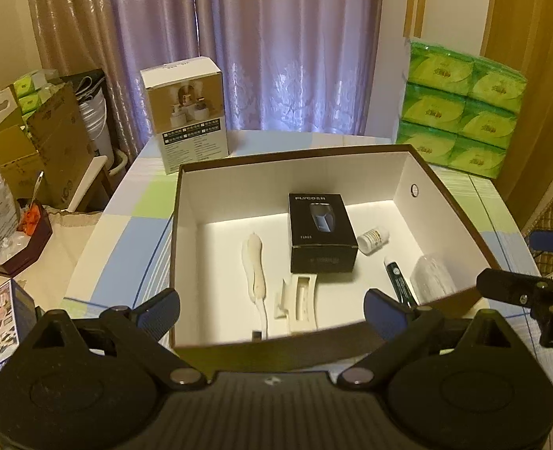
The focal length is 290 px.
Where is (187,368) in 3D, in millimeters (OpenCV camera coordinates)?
(-22, 35, 63)

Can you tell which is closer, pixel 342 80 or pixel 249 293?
pixel 249 293

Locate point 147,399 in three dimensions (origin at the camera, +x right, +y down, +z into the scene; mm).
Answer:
(-27, 37, 49)

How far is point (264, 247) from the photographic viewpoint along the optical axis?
1.395 ft

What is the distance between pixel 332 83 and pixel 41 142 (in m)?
1.298

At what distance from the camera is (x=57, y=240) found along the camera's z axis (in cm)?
77.6

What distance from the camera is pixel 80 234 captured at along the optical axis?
2.601 ft

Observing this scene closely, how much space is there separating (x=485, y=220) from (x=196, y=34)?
4.384 ft

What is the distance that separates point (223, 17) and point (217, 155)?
0.977m

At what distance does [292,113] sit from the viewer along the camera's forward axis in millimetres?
1462

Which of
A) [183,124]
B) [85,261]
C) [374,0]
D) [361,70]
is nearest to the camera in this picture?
[85,261]

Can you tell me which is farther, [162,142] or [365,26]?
[365,26]

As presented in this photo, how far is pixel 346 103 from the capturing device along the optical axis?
53.65 inches

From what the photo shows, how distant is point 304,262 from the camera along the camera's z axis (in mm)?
350

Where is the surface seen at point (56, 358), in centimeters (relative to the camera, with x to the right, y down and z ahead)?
(-5.7, 3.5, 5.4)

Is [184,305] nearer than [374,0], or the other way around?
[184,305]

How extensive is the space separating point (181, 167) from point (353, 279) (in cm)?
27.5

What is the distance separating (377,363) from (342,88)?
146.2 centimetres

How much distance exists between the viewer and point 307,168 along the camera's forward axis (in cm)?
40.8

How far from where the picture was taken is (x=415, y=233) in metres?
0.431

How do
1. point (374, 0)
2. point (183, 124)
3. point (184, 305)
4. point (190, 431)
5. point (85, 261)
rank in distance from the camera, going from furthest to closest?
point (374, 0) > point (183, 124) > point (85, 261) > point (184, 305) > point (190, 431)

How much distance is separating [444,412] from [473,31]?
0.764 m

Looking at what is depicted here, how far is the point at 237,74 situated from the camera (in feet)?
4.286
